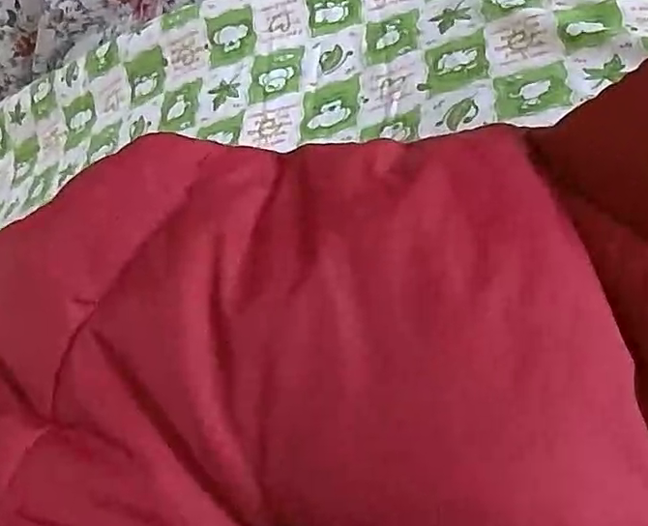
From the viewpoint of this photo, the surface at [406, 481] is 0.097 meters away.
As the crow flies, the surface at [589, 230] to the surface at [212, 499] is 0.094 meters.
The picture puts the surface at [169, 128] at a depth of 0.417 meters.
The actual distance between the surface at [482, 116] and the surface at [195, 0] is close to 0.279 meters.
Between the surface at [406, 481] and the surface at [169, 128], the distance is 0.371 meters.
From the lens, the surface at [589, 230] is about 0.111 meters away.
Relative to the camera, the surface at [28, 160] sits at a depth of 0.511 meters.
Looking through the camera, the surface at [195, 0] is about 0.440 meters away.
